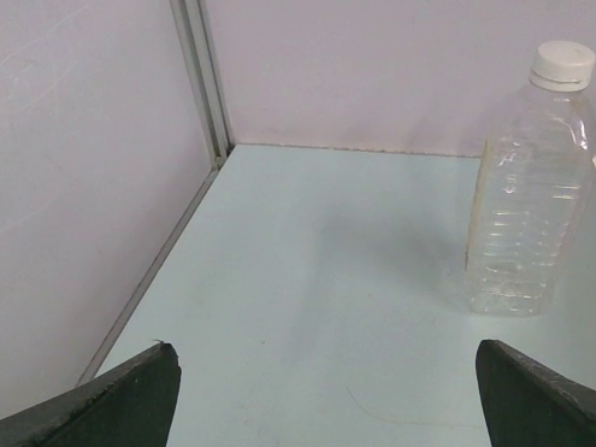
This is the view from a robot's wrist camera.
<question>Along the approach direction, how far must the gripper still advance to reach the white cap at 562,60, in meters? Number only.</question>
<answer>0.252</answer>
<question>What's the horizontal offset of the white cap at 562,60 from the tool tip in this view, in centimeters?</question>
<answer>right by 15.7</answer>
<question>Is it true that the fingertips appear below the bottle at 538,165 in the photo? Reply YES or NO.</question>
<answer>YES</answer>
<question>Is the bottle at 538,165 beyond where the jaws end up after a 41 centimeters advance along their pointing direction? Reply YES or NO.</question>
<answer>NO</answer>
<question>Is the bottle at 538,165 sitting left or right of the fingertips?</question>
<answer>right</answer>
